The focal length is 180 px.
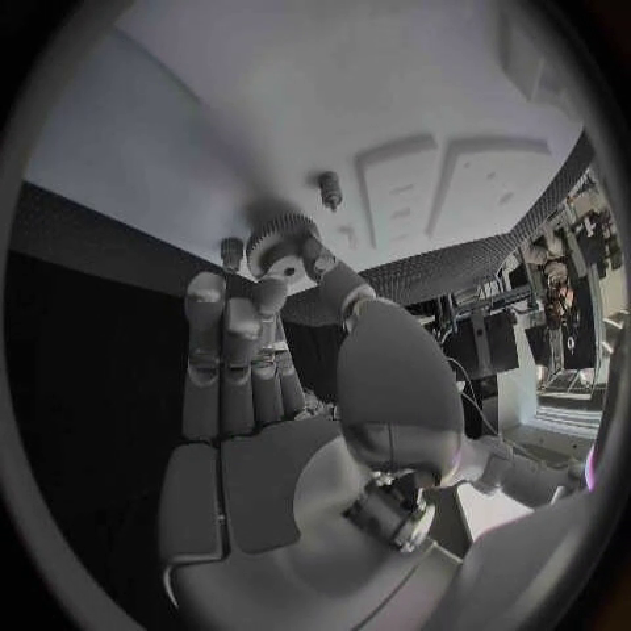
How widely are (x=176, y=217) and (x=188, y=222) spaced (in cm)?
1.0

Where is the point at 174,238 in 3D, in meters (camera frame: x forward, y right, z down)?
(0.121, -0.119, -0.053)

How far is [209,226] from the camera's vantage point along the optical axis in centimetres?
12.2

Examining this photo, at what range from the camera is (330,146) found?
3.19 inches

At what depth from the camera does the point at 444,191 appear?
105mm

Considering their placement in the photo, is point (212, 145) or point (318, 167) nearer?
point (212, 145)

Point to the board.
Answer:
[263,118]

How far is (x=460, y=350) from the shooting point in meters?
0.958

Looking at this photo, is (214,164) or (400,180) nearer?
(214,164)

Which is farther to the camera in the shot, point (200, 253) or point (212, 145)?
point (200, 253)

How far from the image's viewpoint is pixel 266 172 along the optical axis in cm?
9.2

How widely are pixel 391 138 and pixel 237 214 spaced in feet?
0.368

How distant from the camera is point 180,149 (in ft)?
0.202

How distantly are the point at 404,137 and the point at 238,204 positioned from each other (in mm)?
112

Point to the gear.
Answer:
(280, 245)

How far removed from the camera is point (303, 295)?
32.6cm

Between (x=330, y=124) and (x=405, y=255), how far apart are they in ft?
0.631

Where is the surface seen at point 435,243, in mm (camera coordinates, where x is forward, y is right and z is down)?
(190, 163, -74)

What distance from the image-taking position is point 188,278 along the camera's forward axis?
0.634 feet
